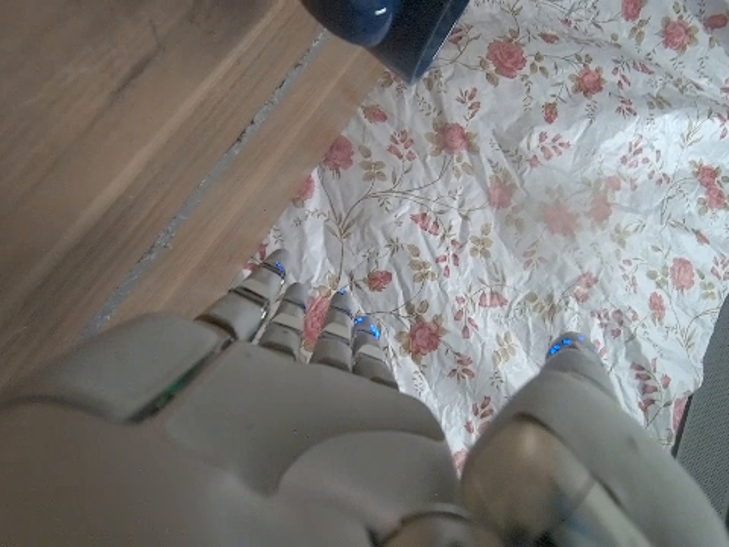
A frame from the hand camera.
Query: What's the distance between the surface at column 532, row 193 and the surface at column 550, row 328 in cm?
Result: 22.8cm.
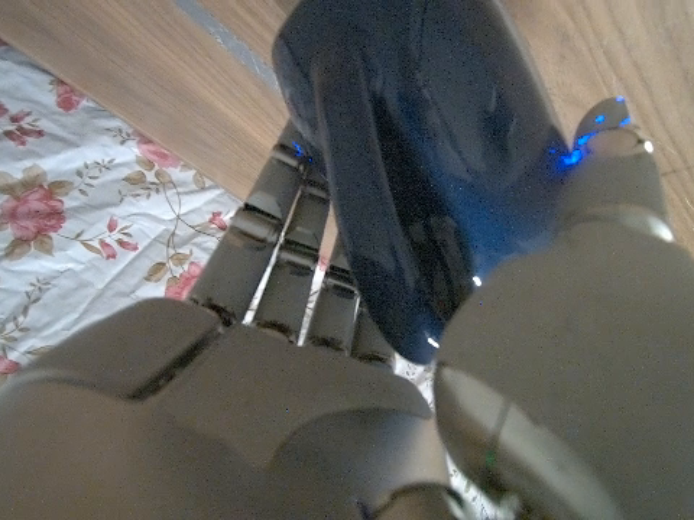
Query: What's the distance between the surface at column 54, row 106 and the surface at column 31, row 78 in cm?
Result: 3.3cm.
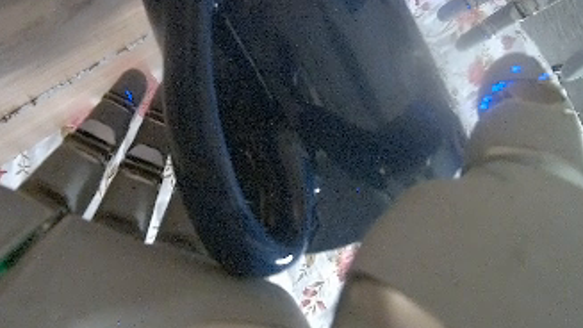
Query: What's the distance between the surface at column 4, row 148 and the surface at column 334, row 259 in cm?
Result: 49.0cm.
